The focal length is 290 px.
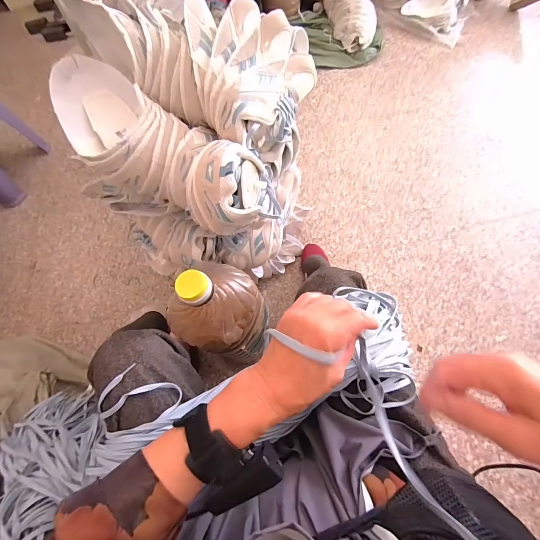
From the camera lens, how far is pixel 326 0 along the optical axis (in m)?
1.467

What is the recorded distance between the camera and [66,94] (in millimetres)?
522

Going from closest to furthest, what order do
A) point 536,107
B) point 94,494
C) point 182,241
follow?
point 94,494 → point 182,241 → point 536,107

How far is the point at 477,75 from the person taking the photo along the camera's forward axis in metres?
1.310

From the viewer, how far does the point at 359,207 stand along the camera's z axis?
1038mm

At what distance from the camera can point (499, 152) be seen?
1.091 m

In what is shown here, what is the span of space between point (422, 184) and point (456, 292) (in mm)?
417

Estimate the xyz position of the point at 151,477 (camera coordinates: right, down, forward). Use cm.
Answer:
(-9.4, 16.3, 23.1)

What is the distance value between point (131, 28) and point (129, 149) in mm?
196

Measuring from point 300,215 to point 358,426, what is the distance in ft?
2.066

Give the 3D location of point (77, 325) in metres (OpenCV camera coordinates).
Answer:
(-0.583, 0.169, 0.888)

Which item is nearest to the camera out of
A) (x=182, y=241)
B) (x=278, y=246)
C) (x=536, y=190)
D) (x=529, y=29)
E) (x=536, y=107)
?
(x=182, y=241)

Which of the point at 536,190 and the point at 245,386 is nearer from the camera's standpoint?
the point at 245,386

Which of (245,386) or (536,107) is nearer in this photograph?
(245,386)

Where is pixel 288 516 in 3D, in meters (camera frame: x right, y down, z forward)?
(0.018, 0.248, 0.296)

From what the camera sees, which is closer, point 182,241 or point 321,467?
point 321,467

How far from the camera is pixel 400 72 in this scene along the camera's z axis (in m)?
1.334

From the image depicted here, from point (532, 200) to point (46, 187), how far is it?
171.7 cm

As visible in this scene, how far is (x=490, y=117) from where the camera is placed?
118.8 cm

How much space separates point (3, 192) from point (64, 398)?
2.850 ft

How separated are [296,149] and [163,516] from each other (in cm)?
66.2

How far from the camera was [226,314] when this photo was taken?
0.573m

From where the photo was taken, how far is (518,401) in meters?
0.194
